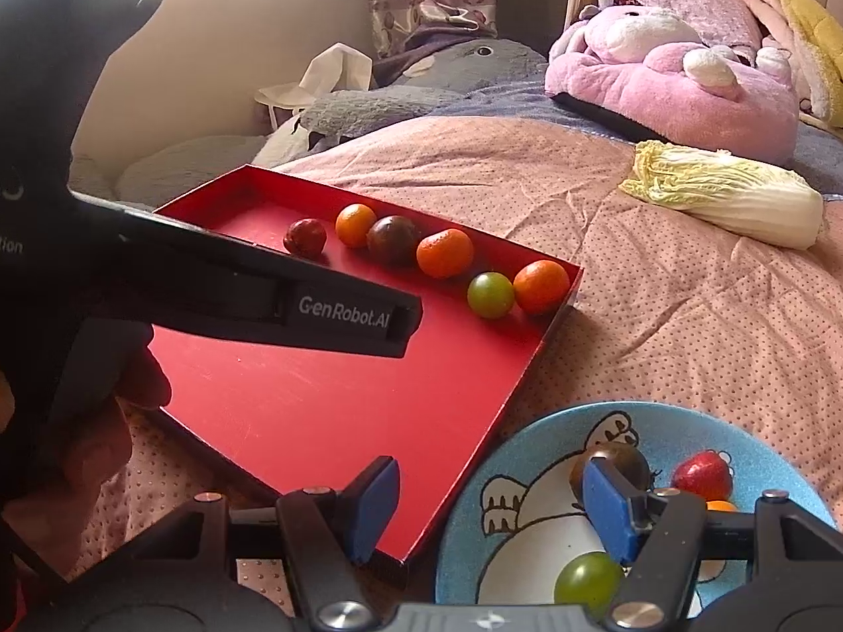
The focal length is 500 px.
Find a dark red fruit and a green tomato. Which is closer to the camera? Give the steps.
Dark red fruit: pixel (704, 475), depth ~ 22.5 cm
Green tomato: pixel (491, 293), depth ~ 31.6 cm
Comparison: 22.5 < 31.6
Answer: dark red fruit
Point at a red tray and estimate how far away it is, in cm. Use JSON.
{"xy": [299, 419], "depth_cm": 25.5}
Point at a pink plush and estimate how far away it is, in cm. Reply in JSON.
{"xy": [638, 63], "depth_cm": 57.3}
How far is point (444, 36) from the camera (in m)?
1.250
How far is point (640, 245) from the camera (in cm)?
40.9
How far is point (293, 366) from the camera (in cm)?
28.2
